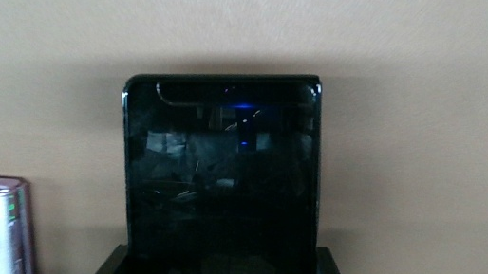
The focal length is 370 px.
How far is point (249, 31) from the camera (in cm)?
14.8
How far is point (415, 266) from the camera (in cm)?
17.2
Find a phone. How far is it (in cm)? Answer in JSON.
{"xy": [222, 146], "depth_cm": 13.1}
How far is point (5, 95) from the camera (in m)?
0.157
